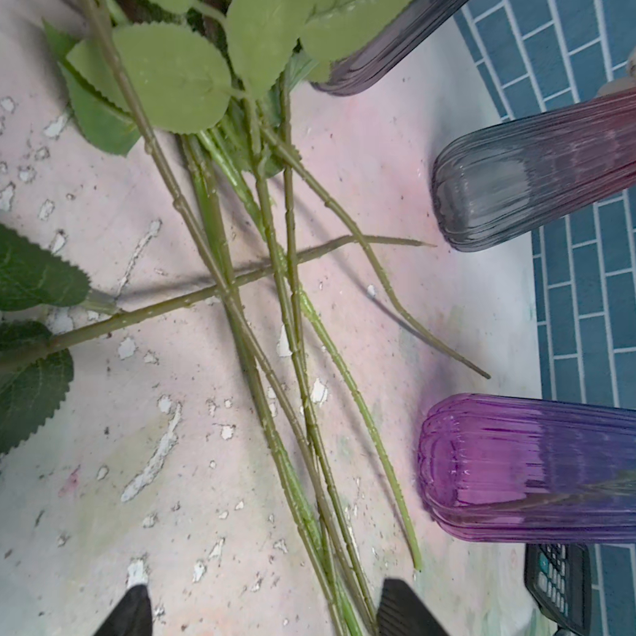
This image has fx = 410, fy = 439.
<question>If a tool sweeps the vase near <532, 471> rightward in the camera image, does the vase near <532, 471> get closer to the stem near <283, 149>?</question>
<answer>no</answer>
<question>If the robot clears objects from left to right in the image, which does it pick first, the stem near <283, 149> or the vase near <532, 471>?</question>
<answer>the stem</answer>
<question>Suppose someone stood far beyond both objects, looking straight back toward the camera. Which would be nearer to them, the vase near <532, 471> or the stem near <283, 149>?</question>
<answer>the vase</answer>
